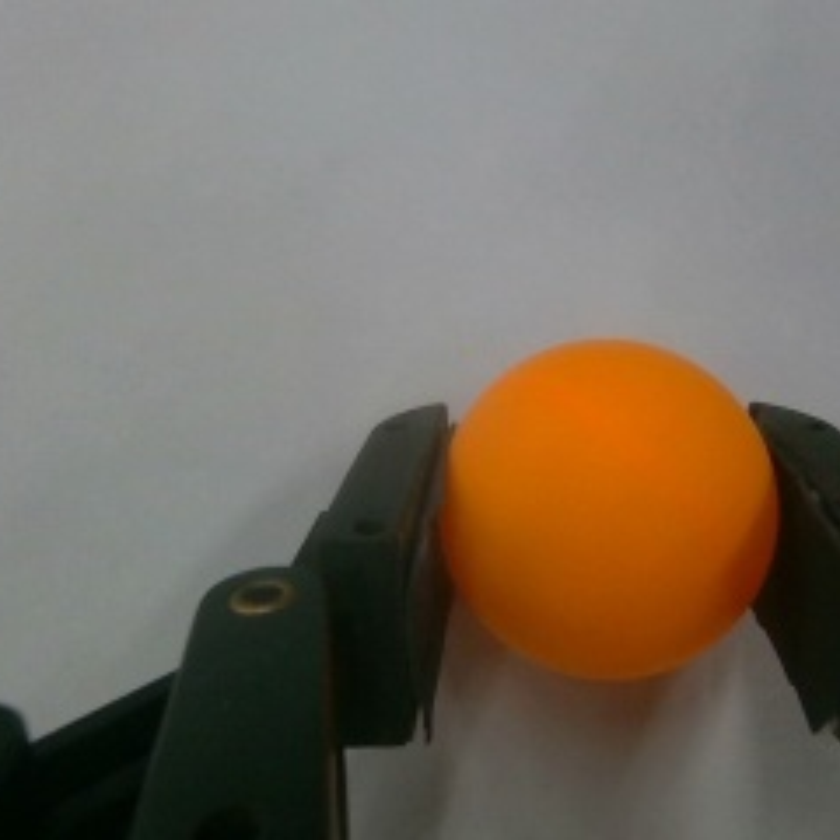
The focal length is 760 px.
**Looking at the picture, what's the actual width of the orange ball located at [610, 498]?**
Edge to edge, the orange ball located at [610, 498] spans 34 millimeters.

